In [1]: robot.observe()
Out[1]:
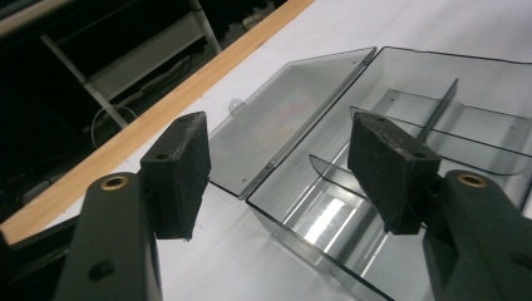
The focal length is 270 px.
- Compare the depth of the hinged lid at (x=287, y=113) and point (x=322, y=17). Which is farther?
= point (x=322, y=17)
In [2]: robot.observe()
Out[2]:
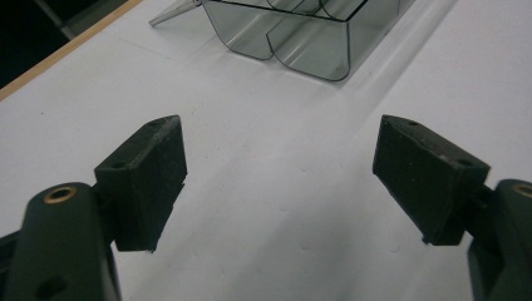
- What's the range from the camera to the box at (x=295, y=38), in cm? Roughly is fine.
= 16
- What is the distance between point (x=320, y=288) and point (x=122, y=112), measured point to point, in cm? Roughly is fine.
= 20
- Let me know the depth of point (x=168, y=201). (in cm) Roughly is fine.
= 9
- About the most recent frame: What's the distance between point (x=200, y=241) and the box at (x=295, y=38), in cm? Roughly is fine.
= 13
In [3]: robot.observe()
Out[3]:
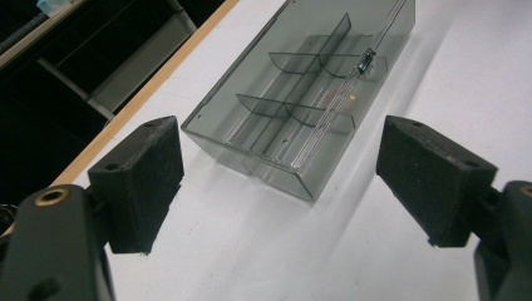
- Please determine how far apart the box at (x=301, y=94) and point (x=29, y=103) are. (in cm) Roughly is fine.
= 152
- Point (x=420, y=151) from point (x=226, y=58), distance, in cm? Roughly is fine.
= 33
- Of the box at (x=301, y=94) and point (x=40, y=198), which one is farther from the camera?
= box at (x=301, y=94)
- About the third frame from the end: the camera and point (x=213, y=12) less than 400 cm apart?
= Yep
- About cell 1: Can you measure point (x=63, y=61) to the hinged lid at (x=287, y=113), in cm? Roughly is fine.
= 139
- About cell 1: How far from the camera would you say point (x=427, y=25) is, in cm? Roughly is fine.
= 31
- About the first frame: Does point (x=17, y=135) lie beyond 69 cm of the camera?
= Yep
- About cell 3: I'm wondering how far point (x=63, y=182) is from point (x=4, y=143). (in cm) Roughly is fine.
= 134
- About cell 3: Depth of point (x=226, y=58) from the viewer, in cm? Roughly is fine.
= 37
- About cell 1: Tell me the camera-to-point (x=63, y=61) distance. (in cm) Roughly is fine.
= 123
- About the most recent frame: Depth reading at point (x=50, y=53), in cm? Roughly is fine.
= 128
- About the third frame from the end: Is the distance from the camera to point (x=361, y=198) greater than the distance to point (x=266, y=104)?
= Nope
